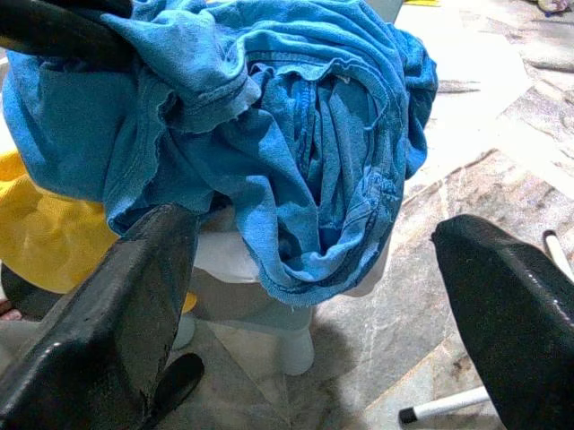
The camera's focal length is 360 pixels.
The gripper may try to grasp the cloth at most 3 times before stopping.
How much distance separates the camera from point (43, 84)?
185 mm
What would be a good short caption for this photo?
Crumpled blue cloth between gripper fingers
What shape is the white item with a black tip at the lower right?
A long, thin stick
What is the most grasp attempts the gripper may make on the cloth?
It may make at most 3 attempts.
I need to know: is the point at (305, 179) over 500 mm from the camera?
no
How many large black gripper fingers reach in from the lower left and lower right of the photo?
There are two large black gripper fingers.
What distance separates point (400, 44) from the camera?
277 mm
